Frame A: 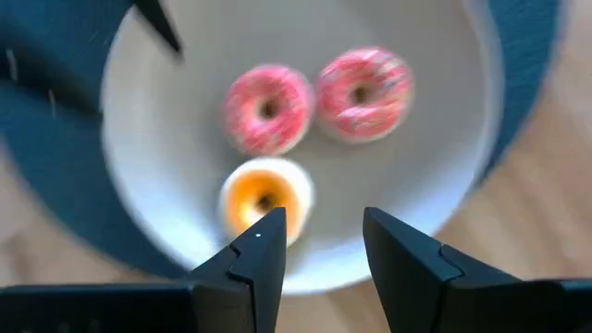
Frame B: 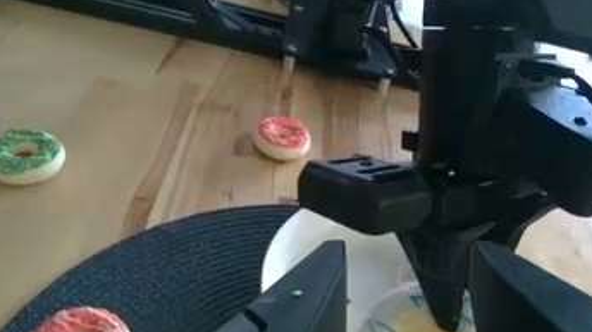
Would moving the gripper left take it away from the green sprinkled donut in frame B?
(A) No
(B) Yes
(A) No

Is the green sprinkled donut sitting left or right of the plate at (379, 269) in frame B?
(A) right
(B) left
(B) left

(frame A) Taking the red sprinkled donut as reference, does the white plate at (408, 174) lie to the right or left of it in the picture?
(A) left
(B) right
(B) right

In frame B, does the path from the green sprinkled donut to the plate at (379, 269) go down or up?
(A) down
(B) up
(A) down

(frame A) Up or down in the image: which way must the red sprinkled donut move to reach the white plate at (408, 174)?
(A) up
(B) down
(B) down

